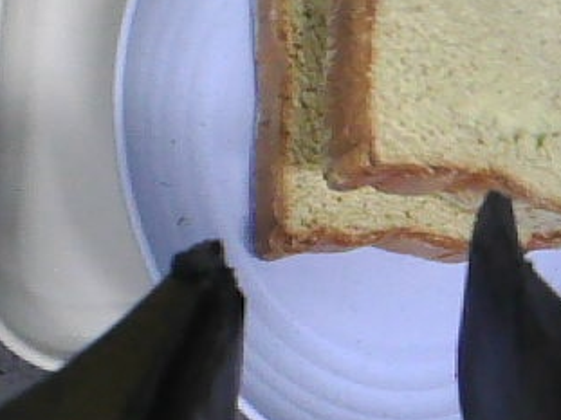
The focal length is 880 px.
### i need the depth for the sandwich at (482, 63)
The camera is 25.9 centimetres from the sandwich at (482, 63).

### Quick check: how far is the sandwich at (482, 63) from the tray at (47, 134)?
About 12.9 centimetres apart.

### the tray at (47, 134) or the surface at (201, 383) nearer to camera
The surface at (201, 383) is closer.

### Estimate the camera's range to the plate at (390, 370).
Its depth is about 29.9 centimetres.

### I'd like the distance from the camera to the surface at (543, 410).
Depth: 9.2 centimetres.

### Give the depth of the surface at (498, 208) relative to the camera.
Maybe 13.0 centimetres.

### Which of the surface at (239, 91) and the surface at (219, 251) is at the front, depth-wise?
The closer one is the surface at (219, 251).

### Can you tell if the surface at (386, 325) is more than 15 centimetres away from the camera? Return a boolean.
True

